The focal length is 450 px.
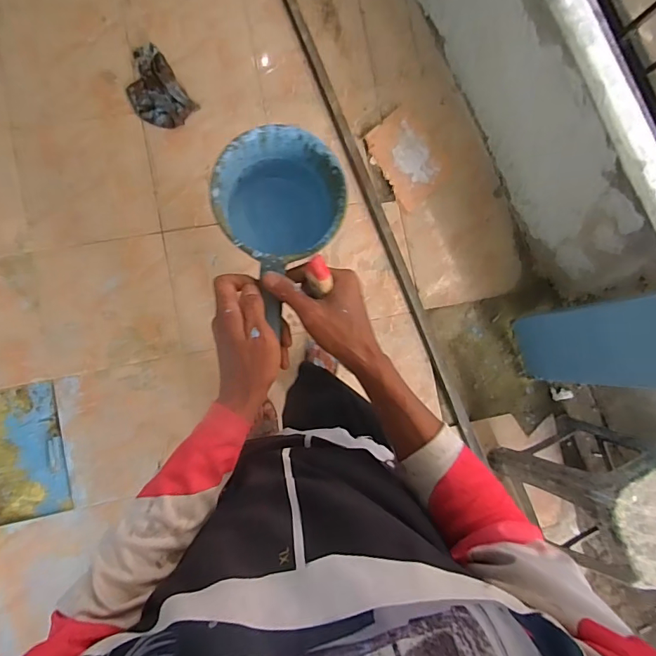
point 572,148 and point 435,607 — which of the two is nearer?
point 435,607

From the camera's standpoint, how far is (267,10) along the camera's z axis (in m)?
1.491

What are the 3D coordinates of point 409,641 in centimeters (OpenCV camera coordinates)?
(4.4, 16.9, 24.5)

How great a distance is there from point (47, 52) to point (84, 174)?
43.0 centimetres

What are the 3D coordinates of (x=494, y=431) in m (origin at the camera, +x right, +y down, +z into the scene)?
(0.571, 0.357, 1.579)

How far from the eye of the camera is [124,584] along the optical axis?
0.364m

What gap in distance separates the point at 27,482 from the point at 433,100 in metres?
1.811

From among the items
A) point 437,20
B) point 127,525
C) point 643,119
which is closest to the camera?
point 127,525

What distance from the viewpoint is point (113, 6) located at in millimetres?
1436

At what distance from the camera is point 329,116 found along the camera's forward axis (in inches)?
59.54

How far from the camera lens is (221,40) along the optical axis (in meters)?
1.471

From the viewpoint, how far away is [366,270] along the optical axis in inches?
60.68

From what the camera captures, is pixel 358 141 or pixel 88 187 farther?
pixel 358 141

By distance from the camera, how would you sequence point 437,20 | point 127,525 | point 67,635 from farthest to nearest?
point 437,20 → point 127,525 → point 67,635

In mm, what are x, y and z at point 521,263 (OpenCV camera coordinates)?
(681, -228, 1628)

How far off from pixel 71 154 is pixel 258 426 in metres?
1.036

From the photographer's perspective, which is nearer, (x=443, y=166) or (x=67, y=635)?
(x=67, y=635)

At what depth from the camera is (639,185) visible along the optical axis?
1216 mm

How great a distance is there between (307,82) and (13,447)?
58.75 inches

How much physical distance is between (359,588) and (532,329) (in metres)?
1.621

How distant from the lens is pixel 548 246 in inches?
61.68

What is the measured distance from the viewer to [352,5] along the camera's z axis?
5.146 ft

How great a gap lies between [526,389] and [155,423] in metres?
1.236
